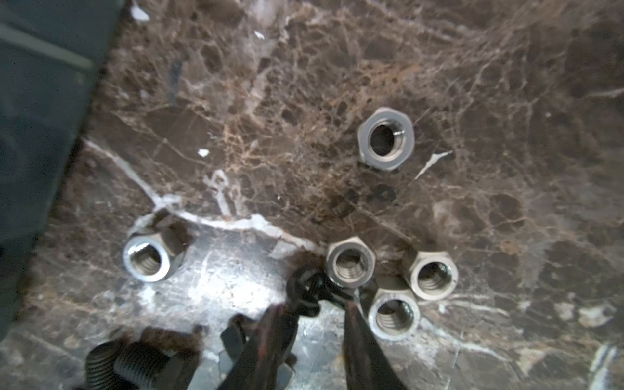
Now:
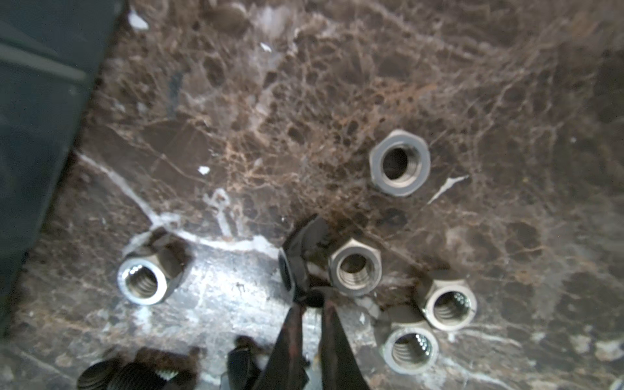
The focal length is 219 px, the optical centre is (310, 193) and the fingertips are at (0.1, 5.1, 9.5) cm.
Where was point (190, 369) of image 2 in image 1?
[193, 347]
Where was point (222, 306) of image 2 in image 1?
[223, 284]
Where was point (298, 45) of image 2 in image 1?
[289, 32]
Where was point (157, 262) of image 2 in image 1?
[161, 240]
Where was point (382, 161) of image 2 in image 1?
[369, 136]
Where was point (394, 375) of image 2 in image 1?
[384, 346]
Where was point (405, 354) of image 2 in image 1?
[390, 322]
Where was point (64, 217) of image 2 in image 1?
[72, 201]
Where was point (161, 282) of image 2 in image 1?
[165, 259]
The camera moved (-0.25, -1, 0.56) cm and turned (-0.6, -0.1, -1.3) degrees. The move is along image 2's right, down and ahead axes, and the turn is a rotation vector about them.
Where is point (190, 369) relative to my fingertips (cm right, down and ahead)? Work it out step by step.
Same point in image 1: (193, 347)
Lens distortion: small
Without the rotation = (193, 347) rotated by (0.6, 0.1, 1.3) degrees = (191, 341)
Disparity in y = 341 − 369 = -28 px
Pixels from centre = 341 − 193 = 148 px
Depth = (focal length × move down − pixels from centre × move ahead) / disparity = (219 × (-1) − 148 × 0.56) / (-28) = (-219 − 82.88) / (-28) = -301.88 / (-28) = 10.8 cm
Right of the camera ≈ -6.0 cm
Down from the camera ≈ 8.1 cm
From the fingertips = (right, down, depth) − fingertips = (-6.0, 8.1, 10.8) − (0.1, 5.1, 9.5) = (-6.1, 3.0, 1.3) cm
Between the fingers? no
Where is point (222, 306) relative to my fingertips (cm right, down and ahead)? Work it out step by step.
Same point in image 1: (223, 284)
Lens distortion: small
Without the rotation = (223, 284) rotated by (0.6, 0.1, 1.3) degrees = (222, 279)
Disparity in y = 279 − 306 = -27 px
Pixels from centre = 279 − 193 = 86 px
Depth = (focal length × move down − pixels from centre × move ahead) / disparity = (219 × (-1) − 86 × 0.56) / (-27) = (-219 − 48.16) / (-27) = -267.16 / (-27) = 9.9 cm
Right of the camera ≈ -4.0 cm
Down from the camera ≈ 4.8 cm
From the fingertips = (right, down, depth) − fingertips = (-4.0, 4.8, 9.9) − (0.1, 5.1, 9.5) = (-4.1, -0.3, 0.4) cm
Between the fingers? maybe
